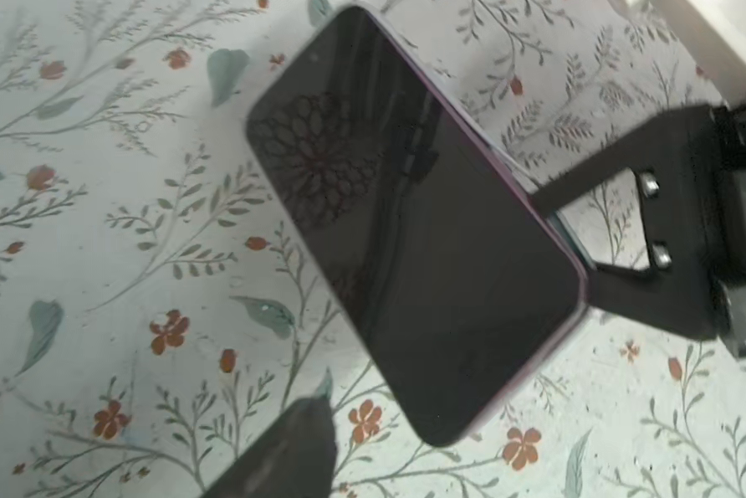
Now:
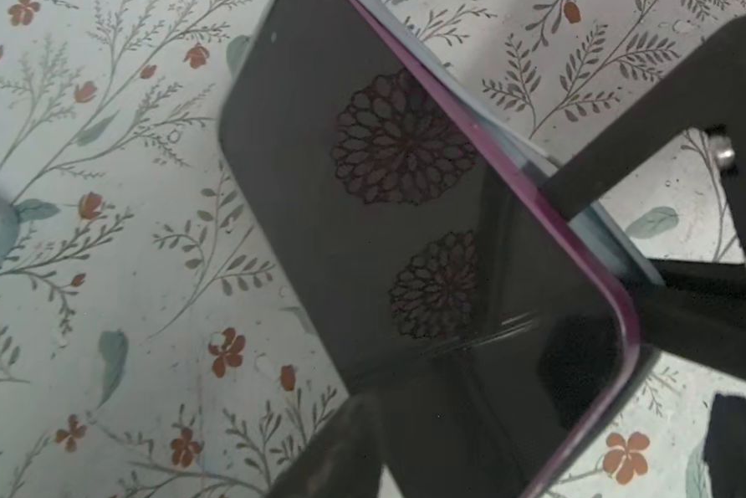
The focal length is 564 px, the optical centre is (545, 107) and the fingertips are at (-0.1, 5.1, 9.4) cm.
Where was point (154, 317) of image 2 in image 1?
[95, 292]
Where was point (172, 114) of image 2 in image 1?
[144, 106]
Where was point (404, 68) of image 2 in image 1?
[435, 102]
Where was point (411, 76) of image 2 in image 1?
[439, 109]
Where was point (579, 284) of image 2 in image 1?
[553, 262]
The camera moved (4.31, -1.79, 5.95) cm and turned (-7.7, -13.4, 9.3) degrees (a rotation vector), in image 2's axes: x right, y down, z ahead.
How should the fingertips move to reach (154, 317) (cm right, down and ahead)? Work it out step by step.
Match in image 1: (95, 292)
Lens distortion: small
Corrected for the turn = (95, 292) rotated by (7.7, 13.4, -9.3) degrees = (314, 242)
Shift in x = 314 − 154 = 160 px
Pixels from centre = 314 − 545 = -231 px
Depth = (focal length × move right − pixels from centre × move ahead) ÷ shift = (564 × 4.31 − (-231) × 5.95) ÷ 160 = (2430.84 − (-1374.45)) ÷ 160 = 3805.29 ÷ 160 = 23.8 cm
Right of the camera ≈ -16.4 cm
Down from the camera ≈ 8.3 cm
From the fingertips = (right, down, depth) − fingertips = (-16.4, 8.3, 23.8) − (-0.1, 5.1, 9.4) = (-16.3, 3.2, 14.4) cm
Between the fingers? no
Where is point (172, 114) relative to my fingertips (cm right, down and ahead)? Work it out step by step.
Match in image 1: (144, 106)
Lens distortion: small
Corrected for the turn = (144, 106) rotated by (7.7, 13.4, -9.3) degrees = (315, 82)
Shift in x = 315 − 172 = 143 px
Pixels from centre = 315 − 545 = -230 px
Depth = (focal length × move right − pixels from centre × move ahead) ÷ shift = (564 × 4.31 − (-230) × 5.95) ÷ 143 = (2430.84 − (-1368.5)) ÷ 143 = 3799.34 ÷ 143 = 26.6 cm
Right of the camera = (x − centre x) × depth ÷ focal length = (172 − 545) × 26.6 ÷ 564 = -17.6 cm
Down from the camera = (y − centre y) × depth ÷ focal length = (114 − 107) × 26.6 ÷ 564 = 0.3 cm
From the fingertips = (right, down, depth) − fingertips = (-17.6, 0.3, 26.6) − (-0.1, 5.1, 9.4) = (-17.5, -4.8, 17.2) cm
Between the fingers? no
